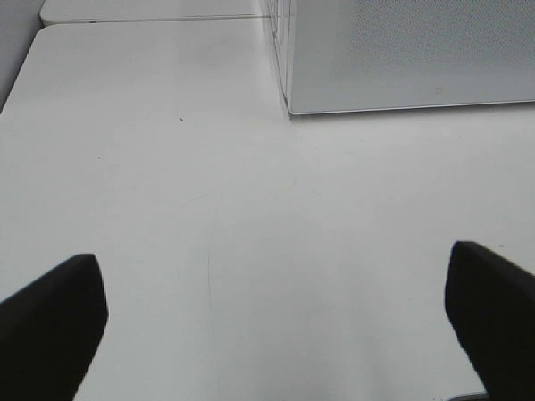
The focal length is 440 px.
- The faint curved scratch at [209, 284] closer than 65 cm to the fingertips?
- Yep
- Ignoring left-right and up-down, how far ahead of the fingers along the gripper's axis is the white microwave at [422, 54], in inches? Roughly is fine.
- The white microwave at [422, 54] is 16 in ahead.
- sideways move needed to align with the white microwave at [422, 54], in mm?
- About 163 mm right.
